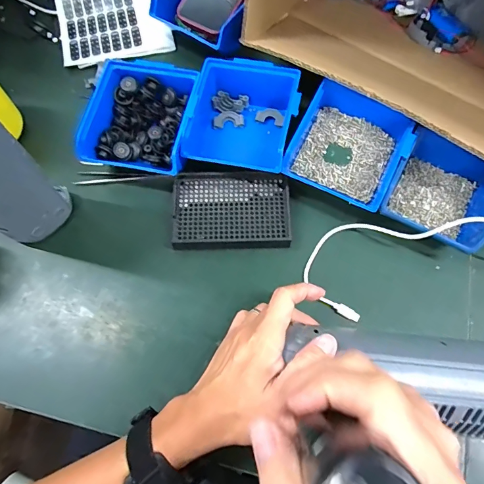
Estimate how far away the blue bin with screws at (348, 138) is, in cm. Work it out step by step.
Edge pixels: (299, 124), (394, 172)
Real span ~ 12.4 cm
Span in the image = sqrt((394 - 299)**2 + (172 - 124)**2) = 106 px
Focal length ~ 380 px
Distance = focal length * real span / span in the image = 380 * 12.4 / 106 = 44.5 cm
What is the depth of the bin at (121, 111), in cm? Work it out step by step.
Edge pixels: (145, 60), (125, 167)
Real span ~ 13.2 cm
Span in the image = sqrt((145 - 125)**2 + (167 - 60)**2) = 109 px
Distance = focal length * real span / span in the image = 380 * 13.2 / 109 = 46.0 cm
